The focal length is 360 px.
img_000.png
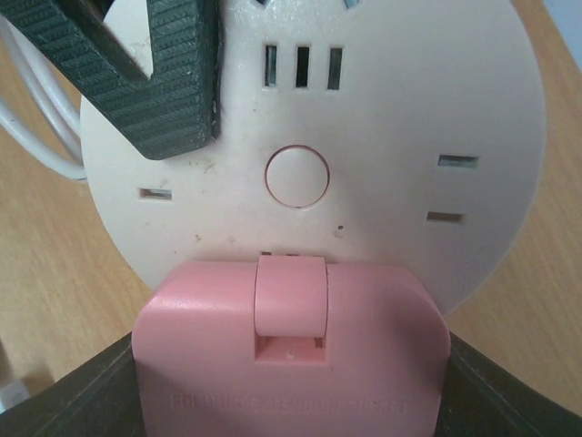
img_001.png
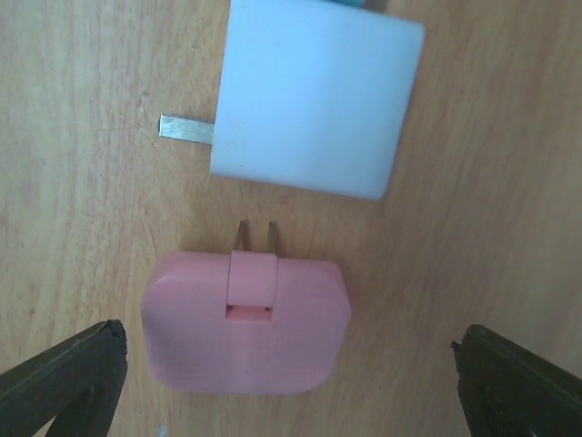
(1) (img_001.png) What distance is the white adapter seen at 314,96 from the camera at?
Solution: 3.7 inches
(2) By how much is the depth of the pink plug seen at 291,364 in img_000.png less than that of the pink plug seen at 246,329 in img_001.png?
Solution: 1.7 inches
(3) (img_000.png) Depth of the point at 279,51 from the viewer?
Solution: 2.7 inches
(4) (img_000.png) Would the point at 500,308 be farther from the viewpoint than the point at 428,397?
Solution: Yes
